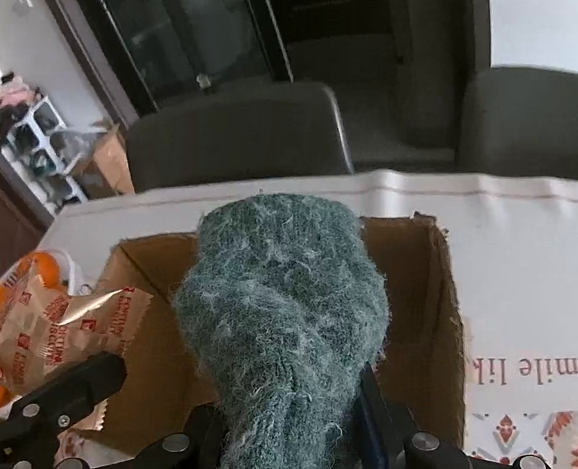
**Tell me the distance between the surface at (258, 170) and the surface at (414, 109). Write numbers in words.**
One hundred nineteen centimetres

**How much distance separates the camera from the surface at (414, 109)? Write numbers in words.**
One hundred forty-five centimetres

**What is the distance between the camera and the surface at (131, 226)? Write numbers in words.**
Fifty-four centimetres

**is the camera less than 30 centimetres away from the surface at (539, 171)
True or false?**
False

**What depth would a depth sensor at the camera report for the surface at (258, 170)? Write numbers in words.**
Fifty-two centimetres

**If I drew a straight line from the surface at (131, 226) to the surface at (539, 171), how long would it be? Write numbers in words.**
Sixty-one centimetres

